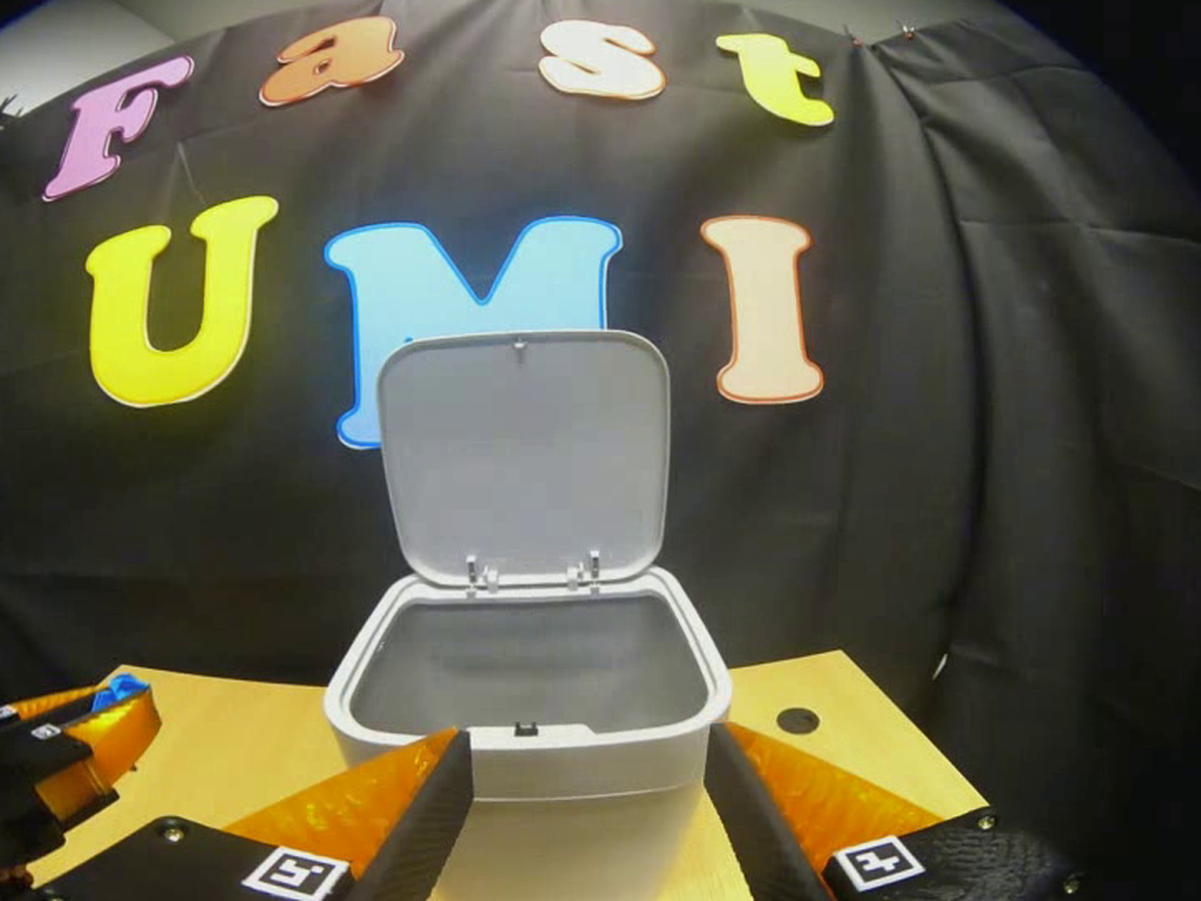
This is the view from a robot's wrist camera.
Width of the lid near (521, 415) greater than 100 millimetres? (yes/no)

Yes.

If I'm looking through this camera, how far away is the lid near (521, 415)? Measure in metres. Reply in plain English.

In this image, the depth of the lid near (521, 415) is roughly 0.349 metres.

